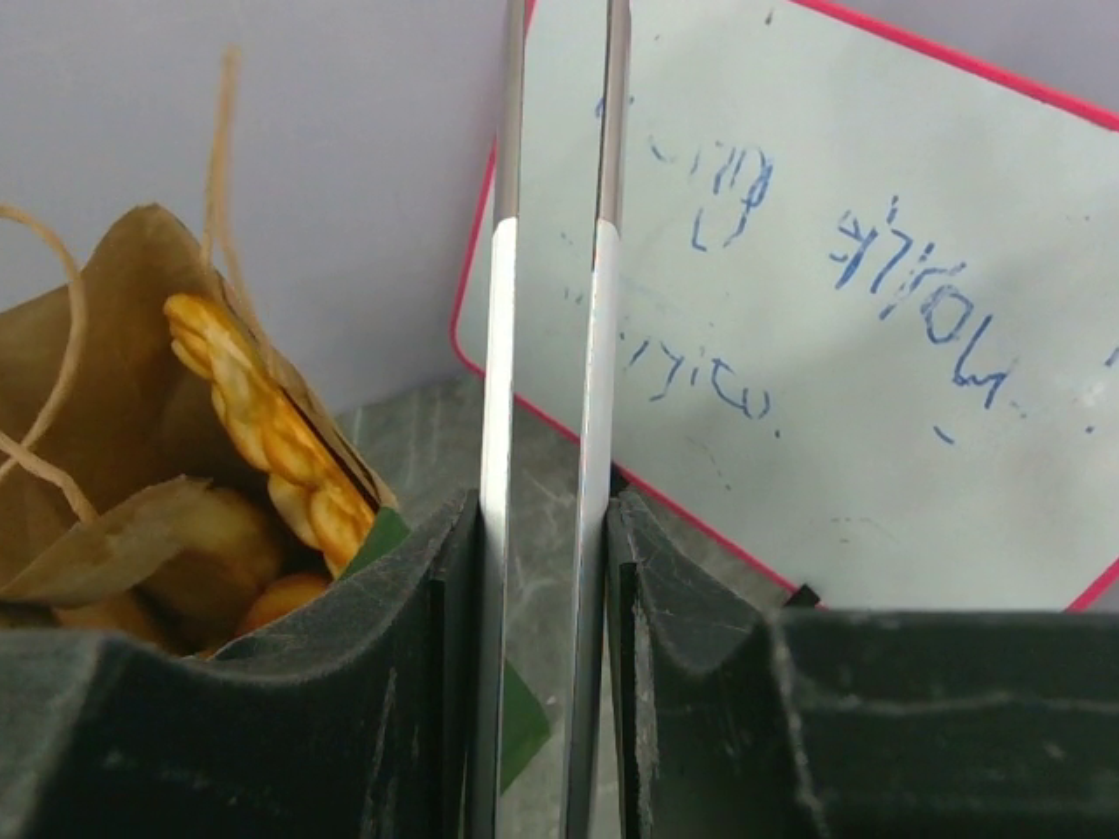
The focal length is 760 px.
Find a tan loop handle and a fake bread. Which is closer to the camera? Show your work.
Tan loop handle: at (20, 458), depth: about 26.6 cm
Fake bread: at (324, 507), depth: about 33.3 cm
Compare the depths: 26.6 < 33.3
Closer: tan loop handle
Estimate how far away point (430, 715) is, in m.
0.089
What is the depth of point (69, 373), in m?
0.309
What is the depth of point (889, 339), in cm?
38.4
